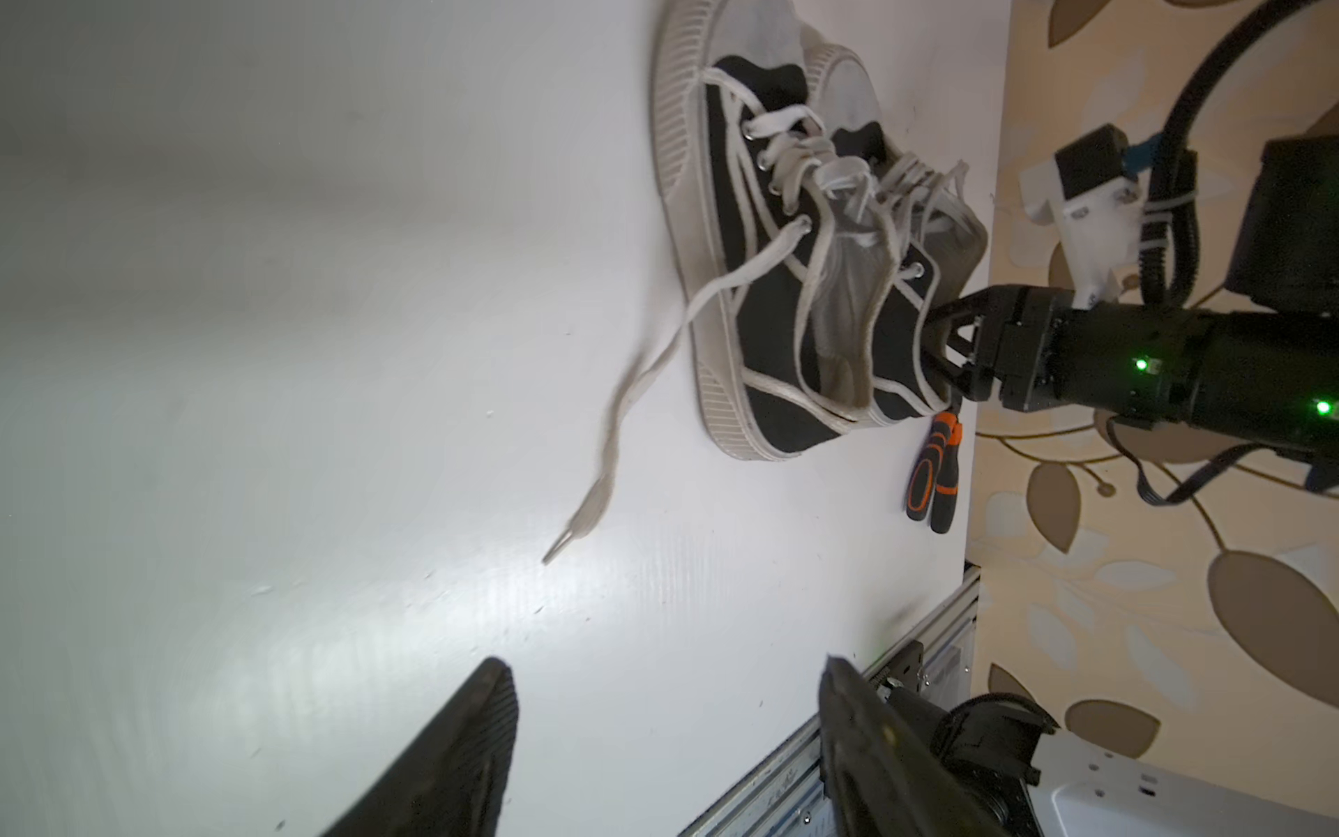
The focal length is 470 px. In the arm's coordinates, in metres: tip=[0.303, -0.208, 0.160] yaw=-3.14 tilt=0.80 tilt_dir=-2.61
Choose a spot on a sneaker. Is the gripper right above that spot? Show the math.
Sneaker: pixel (941, 234)
Going straight down, the gripper lands at: (451, 519)
Error right in the image: about 0.282 m
Error up in the image: about 0.142 m
Image right, in the arm's axes = (cos(yaw), sin(yaw)) = (cos(-3.14), sin(-3.14)) = (-1.000, -0.002)
Image up, in the arm's axes = (-sin(yaw), cos(yaw)) = (0.002, -1.000)
Move = error right * image right + error up * image up = 0.282 * (-1.000, -0.002) + 0.142 * (0.002, -1.000) = (-0.282, -0.143) m
Target = tip + move = (0.303, -0.208) + (-0.282, -0.143) = (0.021, -0.351) m
Distance to move = sqrt((-0.282)^2 + (-0.143)^2) = 0.316 m
Lined up (within 0.02 m)? 0.316 >= 0.02, so no
